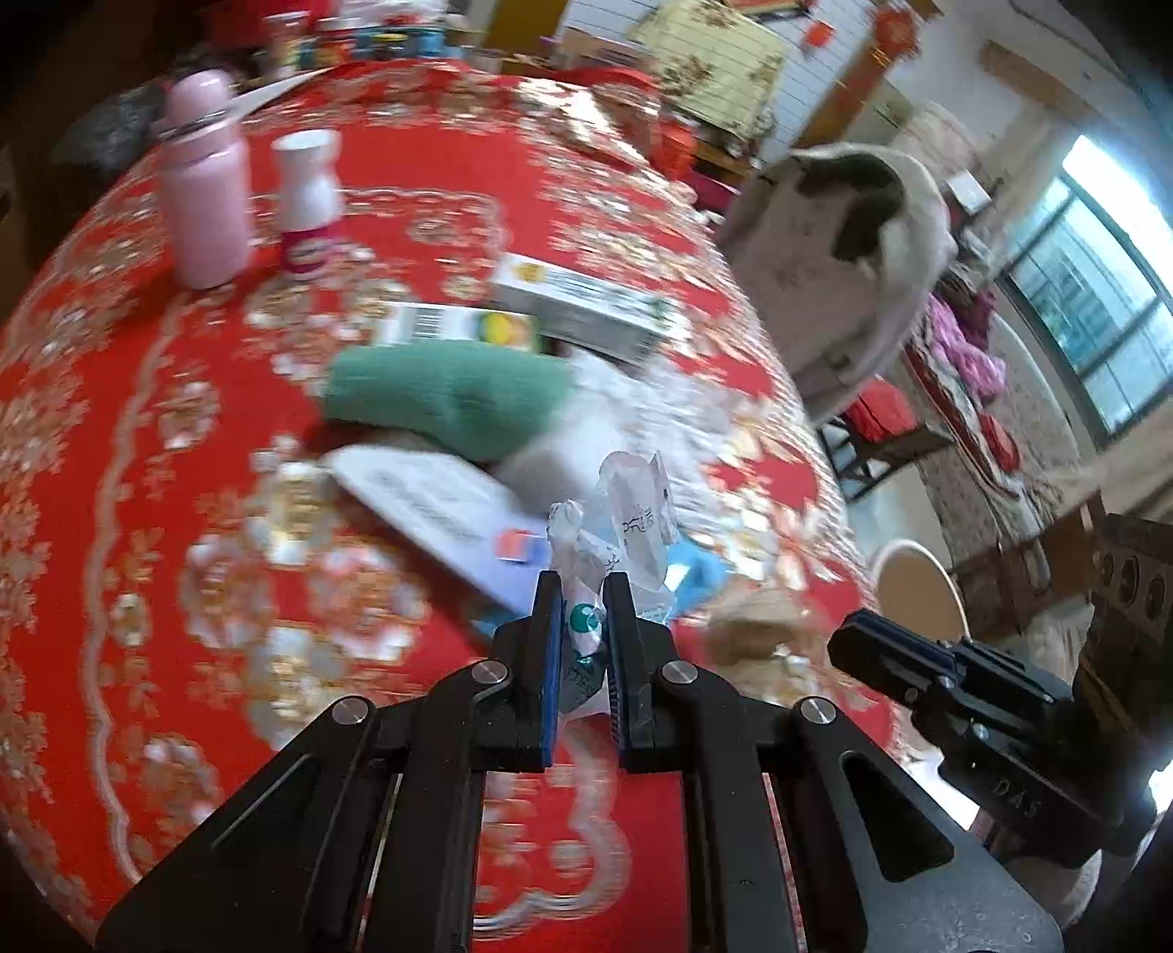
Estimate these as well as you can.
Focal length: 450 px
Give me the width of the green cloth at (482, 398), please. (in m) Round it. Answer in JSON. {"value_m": 0.05}
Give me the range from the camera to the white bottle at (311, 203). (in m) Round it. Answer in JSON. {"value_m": 0.22}
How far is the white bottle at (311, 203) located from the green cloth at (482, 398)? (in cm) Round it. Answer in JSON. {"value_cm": 20}
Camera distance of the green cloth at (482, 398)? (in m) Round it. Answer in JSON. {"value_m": 0.21}
